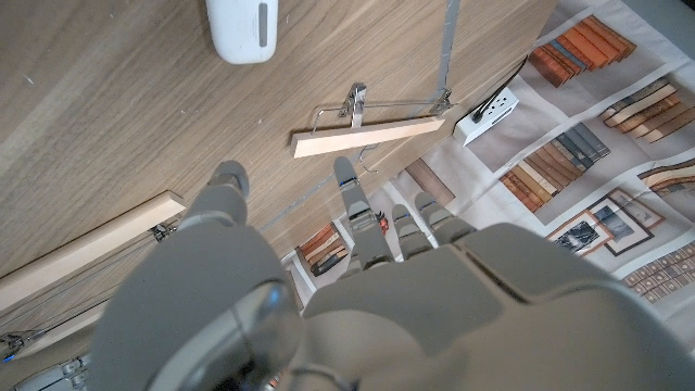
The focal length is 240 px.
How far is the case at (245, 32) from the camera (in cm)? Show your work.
Physical span ≈ 4.2 cm
Edges: (211, 32), (276, 32)
Span in the image = 276 - 211 = 65 px
Depth = focal length · physical span / span in the image = 240 · 4.2 / 65 = 15.5 cm
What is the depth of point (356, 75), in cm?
28.0
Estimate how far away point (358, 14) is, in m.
0.219
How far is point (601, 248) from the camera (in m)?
0.515
